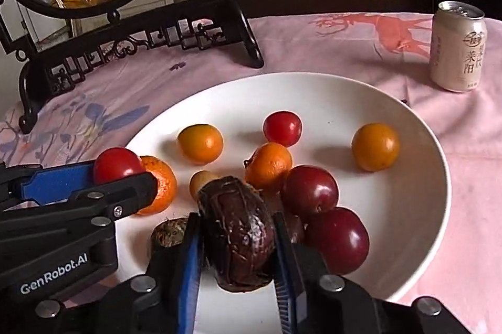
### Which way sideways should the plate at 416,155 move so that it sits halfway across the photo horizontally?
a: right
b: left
b

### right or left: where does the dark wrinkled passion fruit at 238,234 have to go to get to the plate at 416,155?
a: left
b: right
b

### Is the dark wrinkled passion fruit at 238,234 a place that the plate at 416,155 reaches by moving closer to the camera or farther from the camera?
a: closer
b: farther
a

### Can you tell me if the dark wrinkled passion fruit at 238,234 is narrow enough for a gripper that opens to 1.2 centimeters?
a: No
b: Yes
a

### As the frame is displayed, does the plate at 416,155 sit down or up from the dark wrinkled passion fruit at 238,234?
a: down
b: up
b

